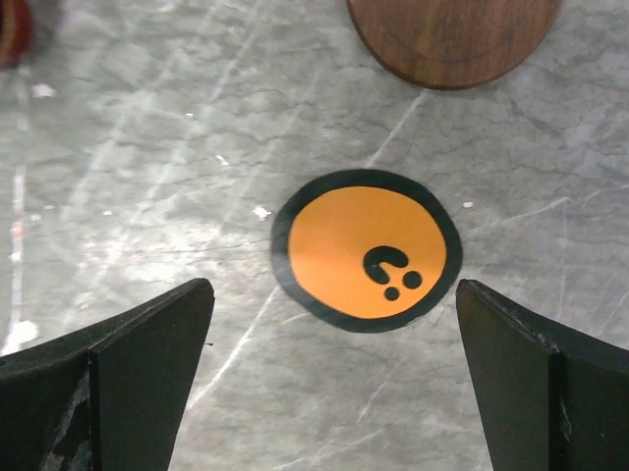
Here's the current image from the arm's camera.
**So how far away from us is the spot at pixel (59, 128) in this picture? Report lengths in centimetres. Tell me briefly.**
Around 20.7 centimetres.

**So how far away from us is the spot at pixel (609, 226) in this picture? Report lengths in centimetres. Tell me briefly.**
Around 19.2 centimetres.

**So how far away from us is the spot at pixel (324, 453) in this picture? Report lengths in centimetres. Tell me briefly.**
Around 24.2 centimetres.

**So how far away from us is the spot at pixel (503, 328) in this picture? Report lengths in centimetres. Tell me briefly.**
Around 9.9 centimetres.

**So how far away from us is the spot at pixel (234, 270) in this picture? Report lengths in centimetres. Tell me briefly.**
Around 21.8 centimetres.

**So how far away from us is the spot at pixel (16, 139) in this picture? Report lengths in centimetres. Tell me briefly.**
Around 21.1 centimetres.

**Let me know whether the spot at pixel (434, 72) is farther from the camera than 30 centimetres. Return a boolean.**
false

